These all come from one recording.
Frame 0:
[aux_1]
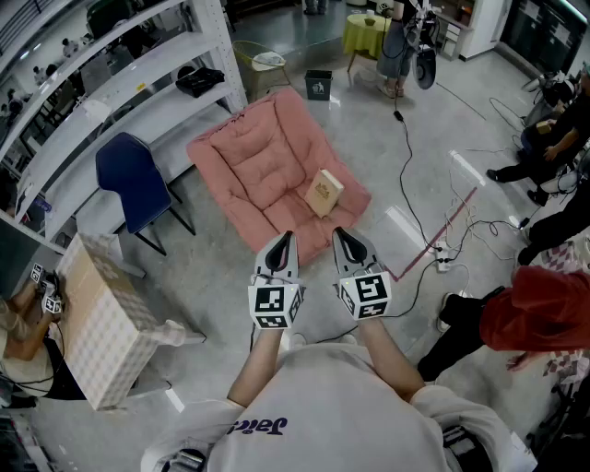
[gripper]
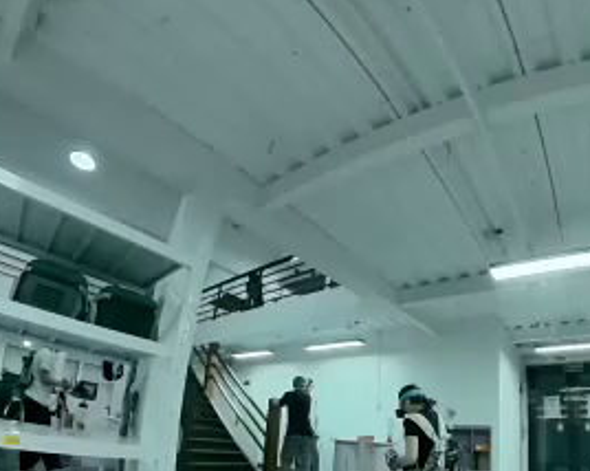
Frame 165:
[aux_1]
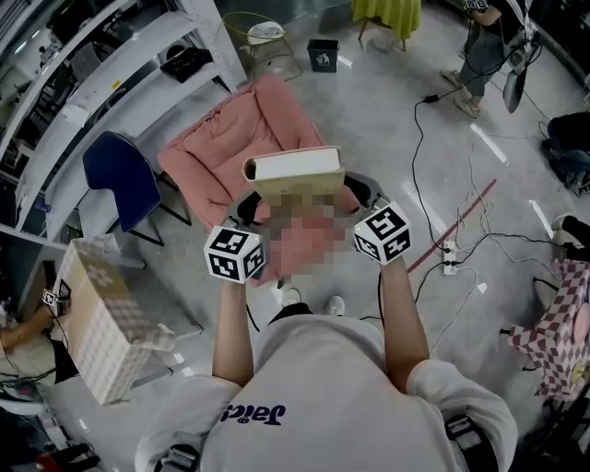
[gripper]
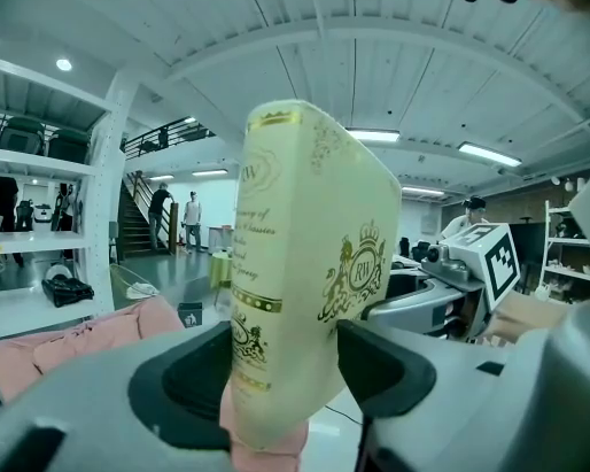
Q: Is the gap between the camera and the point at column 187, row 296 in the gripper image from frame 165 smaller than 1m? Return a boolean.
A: false
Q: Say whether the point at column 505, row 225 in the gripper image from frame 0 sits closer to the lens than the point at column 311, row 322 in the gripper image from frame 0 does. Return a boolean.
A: true
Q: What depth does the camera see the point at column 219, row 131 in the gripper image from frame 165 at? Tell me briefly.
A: About 2.35m.
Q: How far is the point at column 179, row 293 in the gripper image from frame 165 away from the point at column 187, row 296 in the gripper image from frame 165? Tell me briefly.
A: Best guess: 0.14m.
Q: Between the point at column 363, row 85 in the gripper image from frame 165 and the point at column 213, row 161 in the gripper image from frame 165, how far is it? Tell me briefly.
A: Roughly 3.80m.
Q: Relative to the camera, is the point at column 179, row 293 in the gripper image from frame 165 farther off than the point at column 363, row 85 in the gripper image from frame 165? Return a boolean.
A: true
